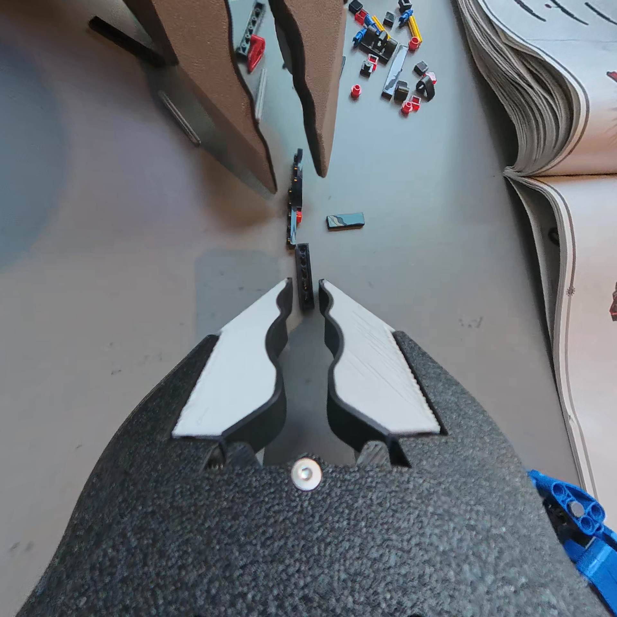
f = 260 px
[INFO] depth to the short black beam at column 304, row 271: 15.4 cm
[INFO] the spot at pixel column 603, row 42 vs the spot at pixel column 373, row 356 closest: the spot at pixel column 373, row 356
[INFO] camera-to-spot at pixel column 192, row 377 distance: 7.7 cm
[INFO] the flat black tile at column 344, row 221 depth: 16.4 cm
[INFO] range to the spot at pixel column 284, row 462: 13.9 cm
[INFO] deeper object, the spot at pixel column 479, row 325 vs the spot at pixel column 151, row 403: the spot at pixel column 479, row 325
[INFO] the spot at pixel column 429, row 132 z-depth: 18.9 cm
